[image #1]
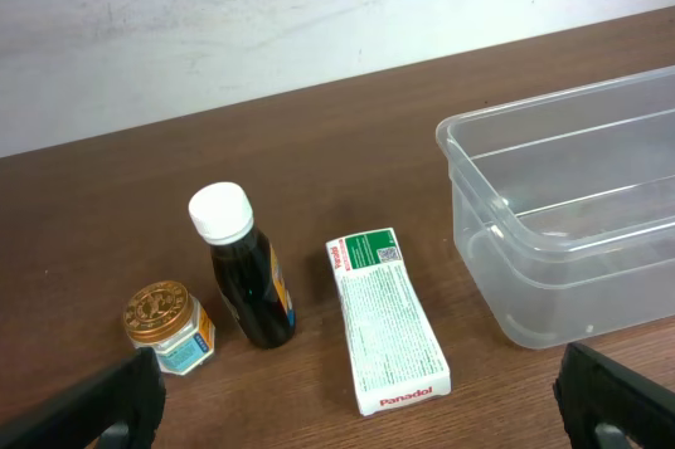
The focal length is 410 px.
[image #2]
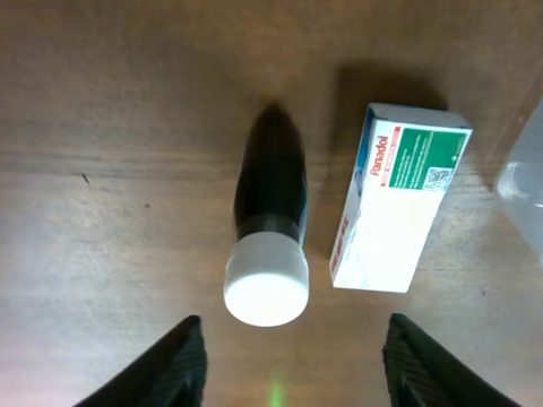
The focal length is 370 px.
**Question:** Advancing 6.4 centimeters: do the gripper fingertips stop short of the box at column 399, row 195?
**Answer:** yes

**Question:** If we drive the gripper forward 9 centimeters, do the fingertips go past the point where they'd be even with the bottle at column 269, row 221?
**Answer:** yes

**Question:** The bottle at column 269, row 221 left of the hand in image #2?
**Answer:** yes

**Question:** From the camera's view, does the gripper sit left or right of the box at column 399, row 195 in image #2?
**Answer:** left

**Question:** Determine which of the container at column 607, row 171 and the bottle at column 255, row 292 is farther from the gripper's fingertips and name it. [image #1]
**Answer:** container

